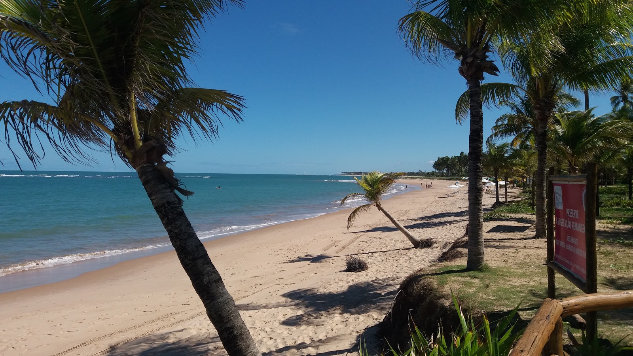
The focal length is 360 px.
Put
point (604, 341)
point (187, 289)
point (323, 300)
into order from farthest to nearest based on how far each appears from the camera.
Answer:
point (187, 289)
point (323, 300)
point (604, 341)

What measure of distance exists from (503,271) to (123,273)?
36.8ft

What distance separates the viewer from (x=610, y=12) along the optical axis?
604 cm

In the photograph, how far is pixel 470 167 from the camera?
6.00 meters

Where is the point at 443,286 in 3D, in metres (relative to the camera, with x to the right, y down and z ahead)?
(1.82, 1.56, 5.11)

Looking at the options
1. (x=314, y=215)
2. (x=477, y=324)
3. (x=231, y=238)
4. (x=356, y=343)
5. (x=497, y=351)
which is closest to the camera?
(x=497, y=351)

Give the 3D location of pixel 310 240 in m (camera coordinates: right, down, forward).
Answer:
(-0.26, 2.80, 16.06)

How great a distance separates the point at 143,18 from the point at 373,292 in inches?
251

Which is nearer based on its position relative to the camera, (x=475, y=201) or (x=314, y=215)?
(x=475, y=201)

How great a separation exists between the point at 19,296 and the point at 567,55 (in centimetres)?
1443

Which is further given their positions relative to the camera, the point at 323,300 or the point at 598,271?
the point at 323,300

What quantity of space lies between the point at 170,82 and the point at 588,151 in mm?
10204

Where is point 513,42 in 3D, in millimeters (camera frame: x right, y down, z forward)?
(3304, -2281, 6004)

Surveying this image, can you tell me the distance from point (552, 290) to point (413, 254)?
6.81 m

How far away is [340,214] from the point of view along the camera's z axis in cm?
2753

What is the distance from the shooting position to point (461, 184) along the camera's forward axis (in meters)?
79.8

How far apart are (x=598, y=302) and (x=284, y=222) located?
2272 centimetres

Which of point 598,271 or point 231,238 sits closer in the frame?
point 598,271

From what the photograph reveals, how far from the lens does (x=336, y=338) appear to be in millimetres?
5453

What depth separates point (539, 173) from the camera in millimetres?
9180

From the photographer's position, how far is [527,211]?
1642 cm

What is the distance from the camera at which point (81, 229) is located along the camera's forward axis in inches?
801

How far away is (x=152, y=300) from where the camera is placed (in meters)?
8.76
